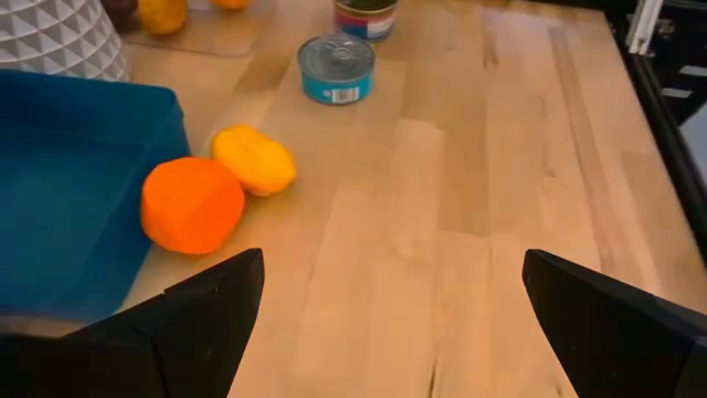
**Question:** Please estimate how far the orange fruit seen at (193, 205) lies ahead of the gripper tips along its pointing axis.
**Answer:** about 15 centimeters

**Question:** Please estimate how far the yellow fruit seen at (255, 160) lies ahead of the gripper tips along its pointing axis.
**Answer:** about 20 centimeters

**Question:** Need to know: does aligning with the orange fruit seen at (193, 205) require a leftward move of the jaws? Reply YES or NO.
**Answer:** YES

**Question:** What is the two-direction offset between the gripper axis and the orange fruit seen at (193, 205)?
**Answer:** 13 centimeters left, 4 centimeters down

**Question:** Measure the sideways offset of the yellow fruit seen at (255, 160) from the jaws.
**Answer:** 10 centimeters left

